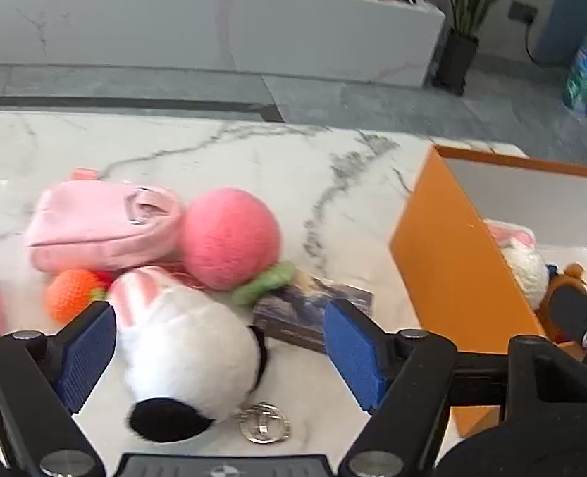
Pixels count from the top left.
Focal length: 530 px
the pink ball at column 232, row 237 z-depth = 37.7 cm
distance between the orange strawberry toy at column 75, row 294 and the pink ball at column 232, row 237 = 11.9 cm
the white plush toy at column 182, row 354 camera distance = 29.4 cm
